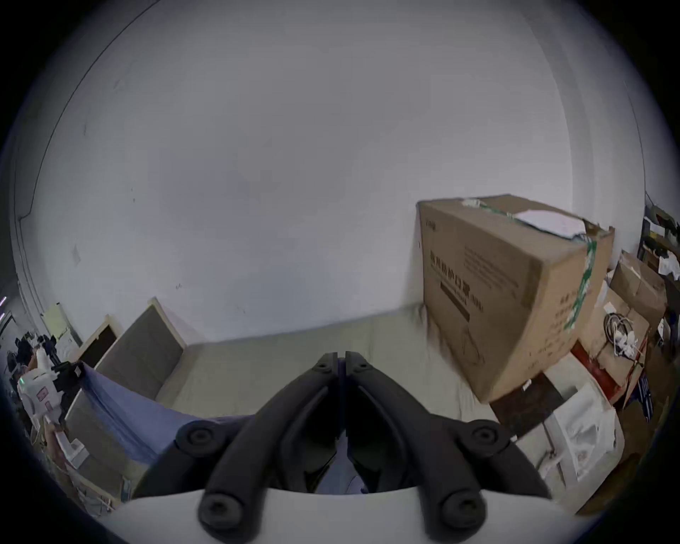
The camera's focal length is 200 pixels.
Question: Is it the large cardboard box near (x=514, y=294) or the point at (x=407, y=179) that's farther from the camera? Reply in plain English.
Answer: The point at (x=407, y=179) is the more distant one.

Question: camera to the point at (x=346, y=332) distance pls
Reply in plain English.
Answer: About 0.898 meters.

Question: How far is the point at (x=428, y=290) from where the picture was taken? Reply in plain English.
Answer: Around 0.849 meters.

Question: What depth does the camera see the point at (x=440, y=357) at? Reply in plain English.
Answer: Close to 0.644 meters.

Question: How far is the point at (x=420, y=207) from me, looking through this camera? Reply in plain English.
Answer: Close to 0.737 meters.

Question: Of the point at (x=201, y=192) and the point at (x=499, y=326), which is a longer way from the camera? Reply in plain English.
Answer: That would be the point at (x=201, y=192).

